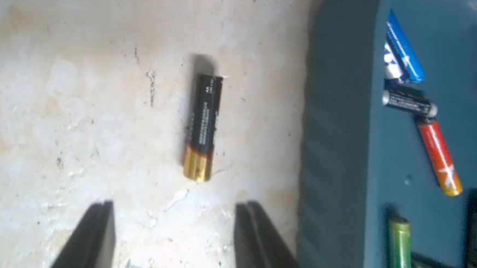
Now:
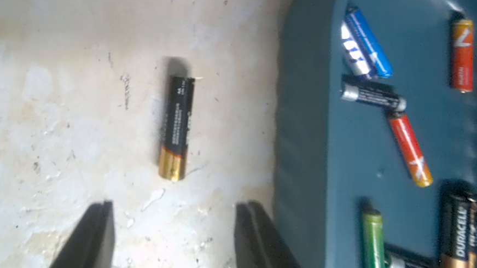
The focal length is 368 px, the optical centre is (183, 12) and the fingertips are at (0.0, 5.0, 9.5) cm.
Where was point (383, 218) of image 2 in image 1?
[410, 227]
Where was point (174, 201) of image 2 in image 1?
[198, 202]
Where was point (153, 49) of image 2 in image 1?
[180, 45]
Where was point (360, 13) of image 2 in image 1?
[393, 15]
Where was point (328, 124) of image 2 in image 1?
[369, 132]
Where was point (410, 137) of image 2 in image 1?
[440, 144]
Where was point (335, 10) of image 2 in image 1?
[379, 11]
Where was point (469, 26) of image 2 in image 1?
out of view
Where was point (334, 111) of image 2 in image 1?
[375, 118]
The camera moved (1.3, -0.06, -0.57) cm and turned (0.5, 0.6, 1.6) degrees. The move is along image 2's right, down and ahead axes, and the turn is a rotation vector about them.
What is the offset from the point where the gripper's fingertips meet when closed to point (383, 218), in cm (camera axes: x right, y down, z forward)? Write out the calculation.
In image 1: (410, 227)
Lens distortion: small
Corrected for the turn = (410, 227) rotated by (-0.5, -0.6, -1.6) degrees = (412, 224)
Parallax in x = 412 − 383 = 29 px
Pixels from centre = 412 − 183 = 229 px
Depth = (focal length × move right − pixels from centre × move ahead) / parallax = (368 × 1.3 − 229 × (-0.57)) / 29 = (478.4 − (-130.53)) / 29 = 608.93 / 29 = 21.0 cm
Right of the camera ≈ 11.5 cm
Down from the camera ≈ 11.1 cm
From the fingertips = (right, down, depth) − fingertips = (11.5, 11.1, 21.0) − (0.0, 5.0, 9.5) = (11.5, 6.1, 11.5) cm
Between the fingers? no
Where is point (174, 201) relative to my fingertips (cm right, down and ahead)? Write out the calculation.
In image 1: (198, 202)
Lens distortion: small
Corrected for the turn = (198, 202) rotated by (-0.5, -0.6, -1.6) degrees = (200, 206)
Parallax in x = 200 − 174 = 26 px
Pixels from centre = 200 − 183 = 17 px
Depth = (focal length × move right − pixels from centre × move ahead) / parallax = (368 × 1.3 − 17 × (-0.57)) / 26 = (478.4 − (-9.69)) / 26 = 488.09 / 26 = 18.8 cm
Right of the camera ≈ -0.4 cm
Down from the camera ≈ 9.1 cm
From the fingertips = (right, down, depth) − fingertips = (-0.4, 9.1, 18.8) − (0.0, 5.0, 9.5) = (-0.4, 4.1, 9.3) cm
Between the fingers? no
